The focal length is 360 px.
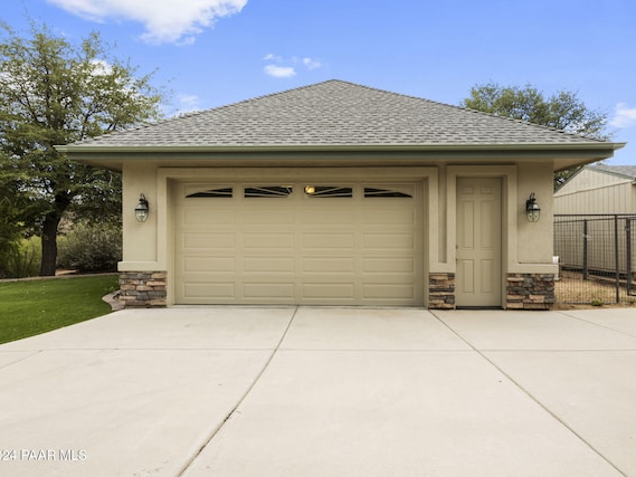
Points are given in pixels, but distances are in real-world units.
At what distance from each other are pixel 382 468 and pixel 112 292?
8.53 m

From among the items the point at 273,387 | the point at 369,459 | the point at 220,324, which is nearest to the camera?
the point at 369,459

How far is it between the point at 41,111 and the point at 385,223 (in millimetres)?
12716

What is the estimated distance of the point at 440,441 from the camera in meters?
2.36

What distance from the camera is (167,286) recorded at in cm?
696

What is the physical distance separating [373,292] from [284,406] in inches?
168

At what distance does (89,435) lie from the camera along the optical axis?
2.55m

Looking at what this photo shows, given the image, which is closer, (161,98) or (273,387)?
(273,387)

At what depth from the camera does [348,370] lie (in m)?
3.68

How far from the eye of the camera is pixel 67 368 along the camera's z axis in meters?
3.86

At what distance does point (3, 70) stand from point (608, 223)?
1961 cm

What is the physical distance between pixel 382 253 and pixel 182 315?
3.75 m

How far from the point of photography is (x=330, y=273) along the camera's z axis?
7.02 meters

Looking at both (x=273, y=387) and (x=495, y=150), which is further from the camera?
(x=495, y=150)

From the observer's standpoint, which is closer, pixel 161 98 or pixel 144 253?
pixel 144 253

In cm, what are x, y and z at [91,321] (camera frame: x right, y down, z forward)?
(-363, 133, 602)

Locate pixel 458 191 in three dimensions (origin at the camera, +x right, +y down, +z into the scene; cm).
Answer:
(262, -87, 666)

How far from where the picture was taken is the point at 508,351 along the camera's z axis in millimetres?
4208

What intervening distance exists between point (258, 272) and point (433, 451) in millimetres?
5235

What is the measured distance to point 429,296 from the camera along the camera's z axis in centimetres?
657

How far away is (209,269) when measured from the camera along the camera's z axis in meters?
7.19

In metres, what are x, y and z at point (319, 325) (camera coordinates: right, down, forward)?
(0.03, 1.32, 5.53)

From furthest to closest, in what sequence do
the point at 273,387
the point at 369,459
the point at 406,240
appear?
the point at 406,240
the point at 273,387
the point at 369,459
